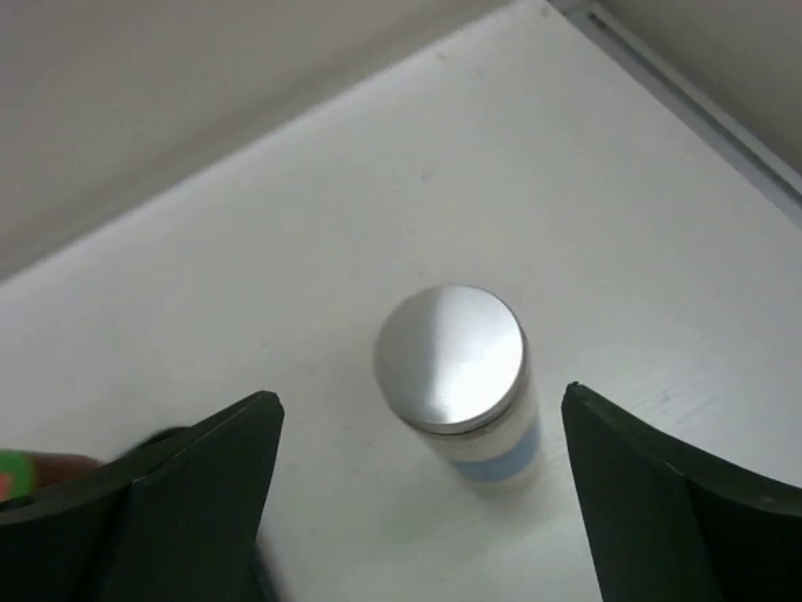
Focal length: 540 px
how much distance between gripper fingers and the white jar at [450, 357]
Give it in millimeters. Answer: roughly 47 millimeters
